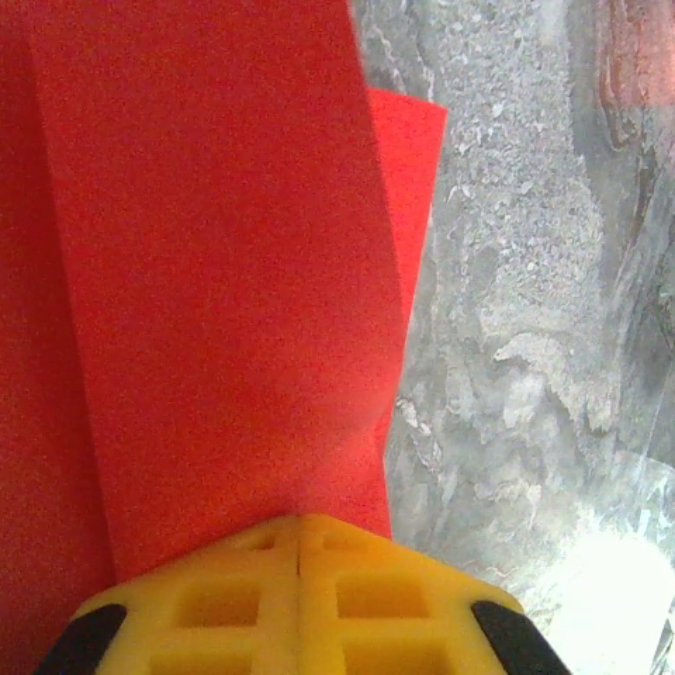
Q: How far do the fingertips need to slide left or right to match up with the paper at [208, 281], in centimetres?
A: For the fingers to line up with the paper at [208, 281], the hand should shift 1.0 centimetres to the left.
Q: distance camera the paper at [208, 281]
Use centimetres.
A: In camera coordinates, the paper at [208, 281] has a depth of 6.5 centimetres.
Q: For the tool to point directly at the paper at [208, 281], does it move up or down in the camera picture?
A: As shown by the wrist cam, the gripper reaches the paper at [208, 281] in aim by moving up.
